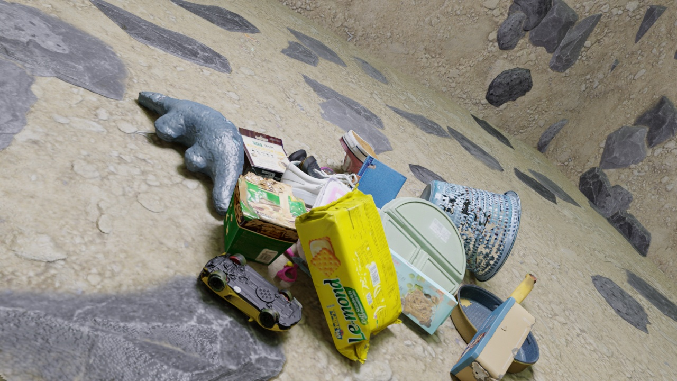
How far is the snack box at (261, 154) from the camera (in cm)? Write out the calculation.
Edge pixels: (239, 128), (279, 180)
Actual size: about 13.8 cm
Size in pixels = sqrt((279 - 239)^2 + (180 - 128)^2) = 66 px
Focal length: about 490 px
Depth = focal length * actual size / size in pixels = 490 * 13.8 / 66 = 102.5 cm
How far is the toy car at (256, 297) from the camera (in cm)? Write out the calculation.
Edge pixels: (209, 259), (294, 325)
Actual size: about 15.0 cm
Size in pixels = sqrt((294 - 209)^2 + (325 - 259)^2) = 108 px
Depth = focal length * actual size / size in pixels = 490 * 15.0 / 108 = 68.1 cm
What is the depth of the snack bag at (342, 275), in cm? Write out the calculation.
Edge pixels: (313, 207), (364, 361)
Actual size: about 25.2 cm
Size in pixels = sqrt((364 - 313)^2 + (361 - 207)^2) = 162 px
Depth = focal length * actual size / size in pixels = 490 * 25.2 / 162 = 76.2 cm
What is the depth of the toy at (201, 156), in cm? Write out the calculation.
Edge pixels: (139, 92), (228, 206)
Actual size: about 27.2 cm
Size in pixels = sqrt((228 - 139)^2 + (206 - 92)^2) = 145 px
Depth = focal length * actual size / size in pixels = 490 * 27.2 / 145 = 91.9 cm
